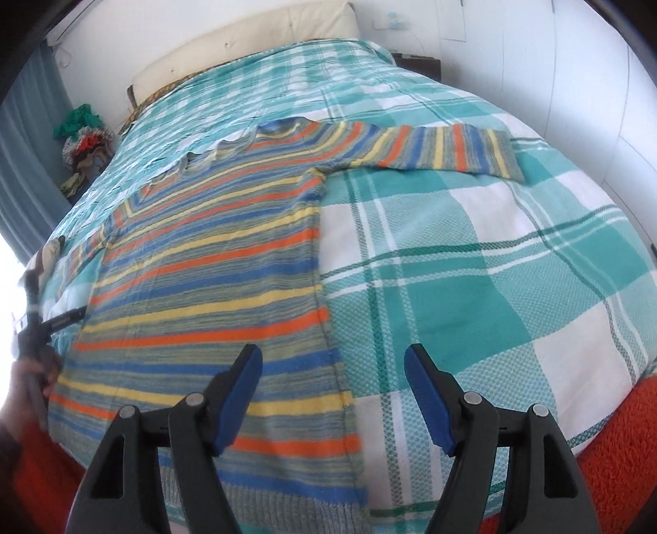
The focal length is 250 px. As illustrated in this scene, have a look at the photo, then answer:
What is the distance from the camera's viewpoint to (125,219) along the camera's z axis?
0.350 m

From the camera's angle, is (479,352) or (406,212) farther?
(406,212)

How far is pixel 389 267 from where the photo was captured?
178mm

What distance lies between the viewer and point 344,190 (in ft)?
0.799

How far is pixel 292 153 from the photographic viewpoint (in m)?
0.315

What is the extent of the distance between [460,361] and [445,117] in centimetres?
36.8

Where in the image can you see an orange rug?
(615, 460)

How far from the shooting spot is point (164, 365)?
162 millimetres

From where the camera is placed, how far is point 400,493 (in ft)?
0.306

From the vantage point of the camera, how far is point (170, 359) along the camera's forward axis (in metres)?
0.165

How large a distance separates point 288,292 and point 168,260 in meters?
0.155

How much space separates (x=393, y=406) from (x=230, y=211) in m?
0.246

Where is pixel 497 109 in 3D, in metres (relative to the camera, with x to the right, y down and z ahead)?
(0.289, -0.302, 0.289)

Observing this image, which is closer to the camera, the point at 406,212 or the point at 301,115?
the point at 406,212

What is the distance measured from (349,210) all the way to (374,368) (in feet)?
0.466

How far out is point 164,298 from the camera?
0.202 m

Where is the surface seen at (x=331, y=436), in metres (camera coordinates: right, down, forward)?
(0.000, 0.084, 0.120)
